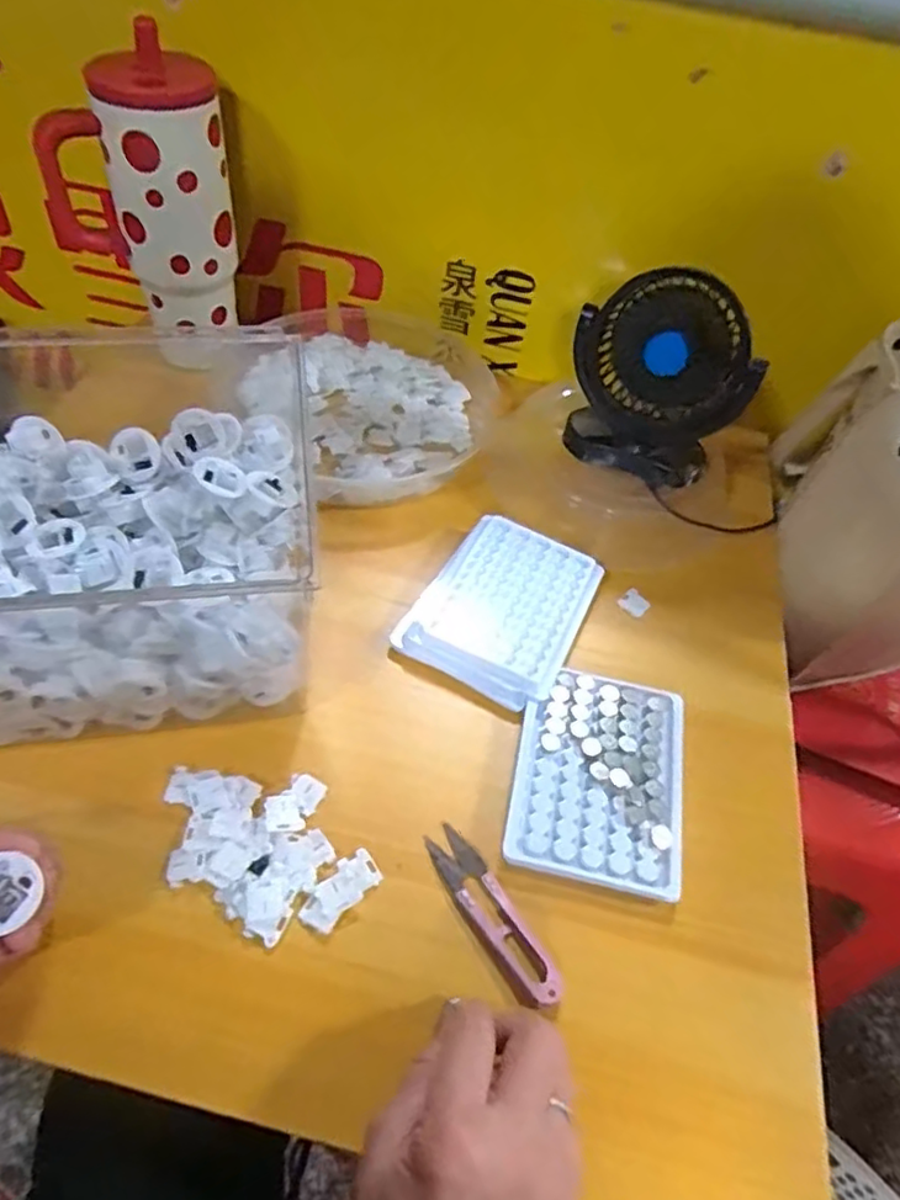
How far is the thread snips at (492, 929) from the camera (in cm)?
38.5
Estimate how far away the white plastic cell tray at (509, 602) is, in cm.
50.3
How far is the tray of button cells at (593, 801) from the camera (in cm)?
43.5
